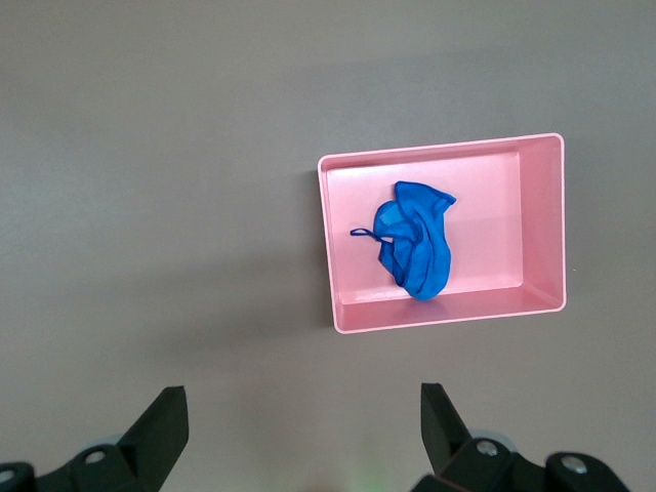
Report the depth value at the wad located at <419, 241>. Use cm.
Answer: 58.9
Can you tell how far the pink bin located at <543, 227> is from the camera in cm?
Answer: 56.2
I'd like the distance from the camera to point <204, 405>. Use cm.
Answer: 66.7
